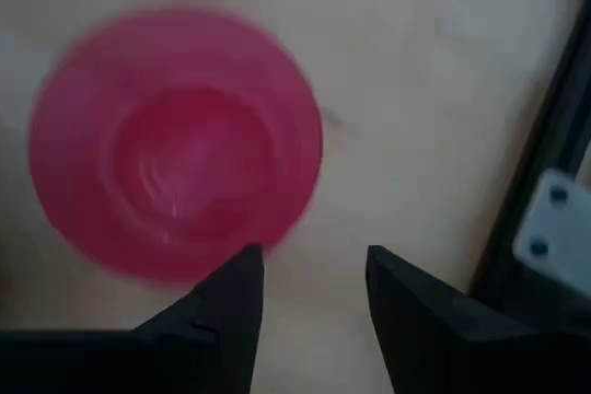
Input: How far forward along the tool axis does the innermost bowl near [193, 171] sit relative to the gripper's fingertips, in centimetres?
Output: 8.3 cm
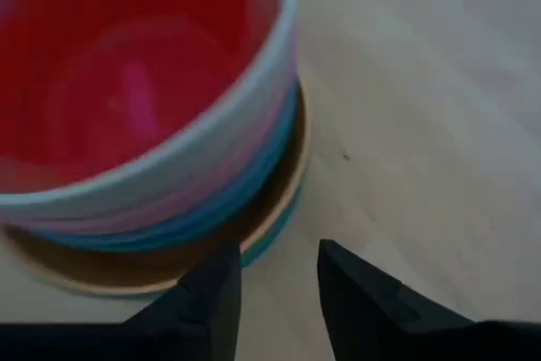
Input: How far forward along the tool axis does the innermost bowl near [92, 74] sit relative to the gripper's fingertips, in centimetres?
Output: 9.0 cm
